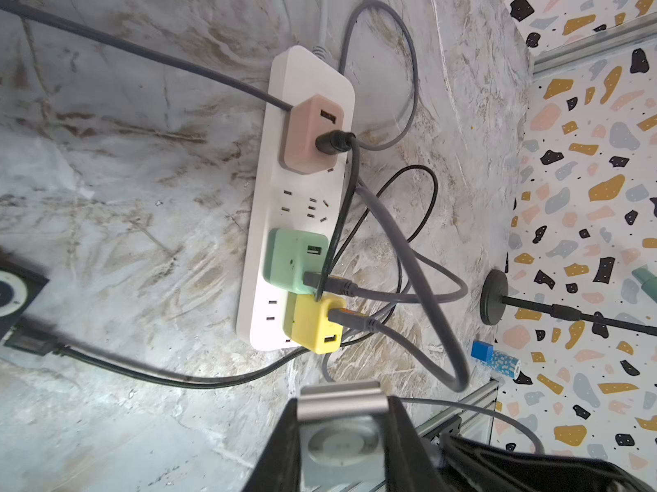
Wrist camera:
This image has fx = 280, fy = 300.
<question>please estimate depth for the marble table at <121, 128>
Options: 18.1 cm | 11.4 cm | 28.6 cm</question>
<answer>18.1 cm</answer>
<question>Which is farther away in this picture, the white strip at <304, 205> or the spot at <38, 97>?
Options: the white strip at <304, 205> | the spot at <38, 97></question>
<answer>the white strip at <304, 205></answer>
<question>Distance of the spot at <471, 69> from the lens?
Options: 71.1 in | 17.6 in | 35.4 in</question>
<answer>17.6 in</answer>
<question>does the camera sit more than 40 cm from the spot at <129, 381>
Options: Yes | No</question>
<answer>No</answer>
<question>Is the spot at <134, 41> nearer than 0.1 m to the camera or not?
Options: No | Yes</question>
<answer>No</answer>
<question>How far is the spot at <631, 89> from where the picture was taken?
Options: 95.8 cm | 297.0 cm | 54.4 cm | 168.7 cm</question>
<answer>54.4 cm</answer>
